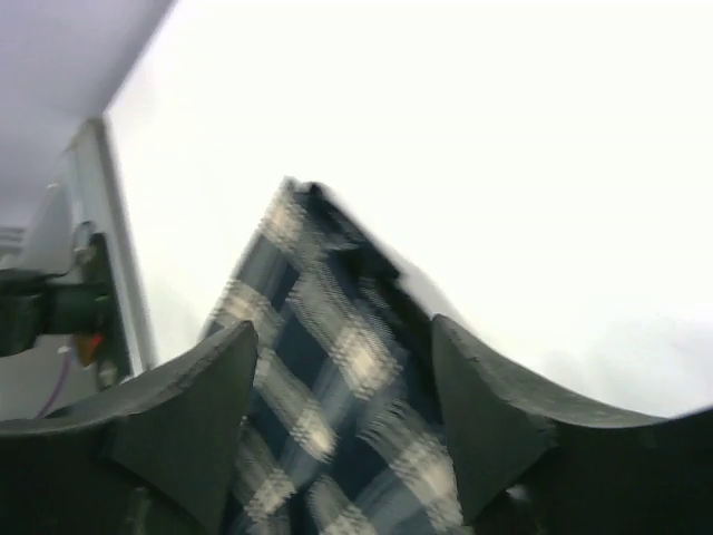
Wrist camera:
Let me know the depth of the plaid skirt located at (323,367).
About 28.3 cm.
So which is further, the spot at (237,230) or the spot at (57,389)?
The spot at (57,389).
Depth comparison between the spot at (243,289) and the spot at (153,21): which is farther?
The spot at (153,21).
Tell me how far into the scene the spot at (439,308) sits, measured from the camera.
About 27.6 cm.
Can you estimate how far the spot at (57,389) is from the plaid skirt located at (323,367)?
About 53.6 cm.
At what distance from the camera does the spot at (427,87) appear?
About 29.4 cm.
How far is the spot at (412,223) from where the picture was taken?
About 29.3 cm.
